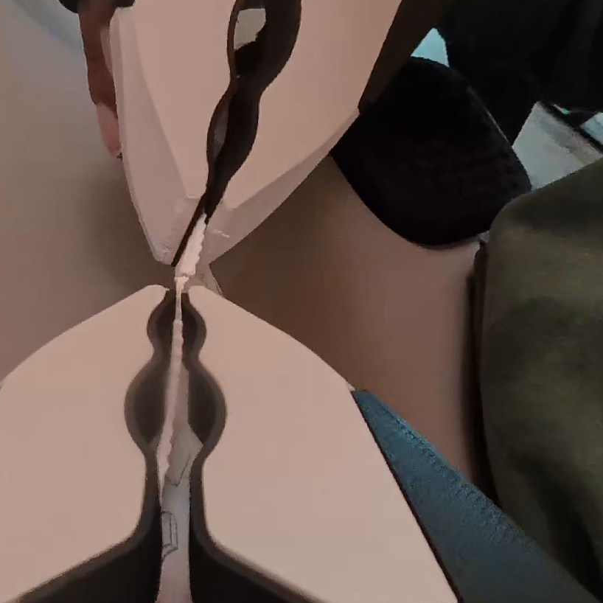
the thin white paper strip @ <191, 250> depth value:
14 centimeters
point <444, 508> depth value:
8 centimeters
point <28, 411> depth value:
8 centimeters
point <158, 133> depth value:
13 centimeters
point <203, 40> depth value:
13 centimeters
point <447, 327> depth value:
32 centimeters
